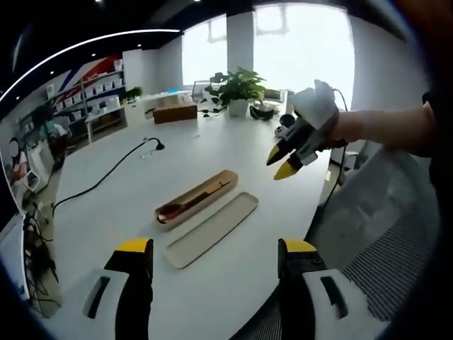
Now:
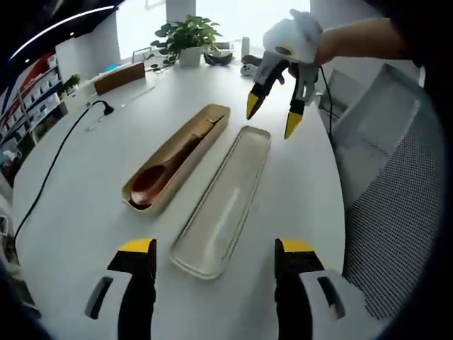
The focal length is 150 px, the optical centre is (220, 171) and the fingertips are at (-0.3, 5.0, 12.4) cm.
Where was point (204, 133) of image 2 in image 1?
[212, 191]
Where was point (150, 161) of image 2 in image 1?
[174, 200]
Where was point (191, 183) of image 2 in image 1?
[192, 219]
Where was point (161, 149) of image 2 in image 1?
[183, 195]
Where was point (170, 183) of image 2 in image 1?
[180, 216]
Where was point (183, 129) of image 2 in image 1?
[200, 186]
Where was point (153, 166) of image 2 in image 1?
[174, 204]
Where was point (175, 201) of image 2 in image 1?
[179, 226]
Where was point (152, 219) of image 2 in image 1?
[163, 231]
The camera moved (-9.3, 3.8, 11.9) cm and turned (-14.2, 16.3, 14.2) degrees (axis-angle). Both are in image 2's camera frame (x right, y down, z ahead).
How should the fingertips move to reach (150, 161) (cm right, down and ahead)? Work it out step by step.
Same point in image 1: (174, 200)
Lens distortion: too large to triangulate
Estimated depth ~ 18.0 cm
Right of the camera ~ -9.1 cm
Down from the camera ~ -1.3 cm
From the fingertips = (right, down, depth) - fingertips = (-9.1, -1.3, 18.0) - (-0.3, 5.0, 12.4) = (-8.8, -6.3, 5.6) cm
Is that point where the fingertips would close? no
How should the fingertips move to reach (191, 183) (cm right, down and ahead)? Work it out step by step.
Same point in image 1: (192, 219)
Lens distortion: small
Without the rotation = (192, 219) rotated by (14.2, -16.3, -14.2) degrees = (156, 194)
Shift in x = 156 - 191 = -35 px
Pixels from centre = 156 - 220 = -64 px
Depth = (focal length * move right - pixels from centre * move ahead) / shift = (150 * (-9.3) - (-64) * 11.9) / (-35) = (-1395 - (-761.6)) / (-35) = -633.4 / (-35) = 18.1 cm
Right of the camera = (x - centre x) * depth / focal length = (191 - 220) * 18.1 / 150 = -3.5 cm
Down from the camera = (y - centre y) * depth / focal length = (183 - 171) * 18.1 / 150 = 1.4 cm
From the fingertips = (right, down, depth) - fingertips = (-3.5, 1.4, 18.1) - (-0.3, 5.0, 12.4) = (-3.2, -3.6, 5.7) cm
Is that point where the fingertips would close? no
